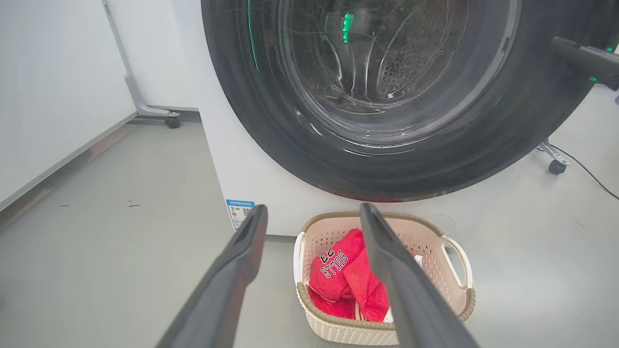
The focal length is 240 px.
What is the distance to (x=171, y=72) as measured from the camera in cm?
90.4

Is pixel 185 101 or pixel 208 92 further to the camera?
pixel 185 101

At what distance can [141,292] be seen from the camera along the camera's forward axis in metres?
0.426

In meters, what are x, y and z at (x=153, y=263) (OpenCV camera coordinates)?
(-0.321, 0.159, 0.471)

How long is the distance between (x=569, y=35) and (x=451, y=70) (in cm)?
12.9

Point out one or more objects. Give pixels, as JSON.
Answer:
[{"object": "washing machine", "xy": [232, 160]}]

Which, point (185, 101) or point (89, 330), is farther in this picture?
point (185, 101)

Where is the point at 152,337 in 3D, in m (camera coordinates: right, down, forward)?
(-0.265, 0.253, 0.379)

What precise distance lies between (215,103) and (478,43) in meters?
0.385

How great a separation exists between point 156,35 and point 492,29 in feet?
3.316

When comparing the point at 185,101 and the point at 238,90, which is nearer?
the point at 238,90

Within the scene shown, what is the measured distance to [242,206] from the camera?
1.646ft

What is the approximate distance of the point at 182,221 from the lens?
0.564 metres

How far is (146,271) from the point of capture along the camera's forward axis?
0.455m

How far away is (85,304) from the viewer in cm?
38.6

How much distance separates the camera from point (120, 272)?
0.442m

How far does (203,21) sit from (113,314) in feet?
1.593

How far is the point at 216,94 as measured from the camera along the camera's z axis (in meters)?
0.360
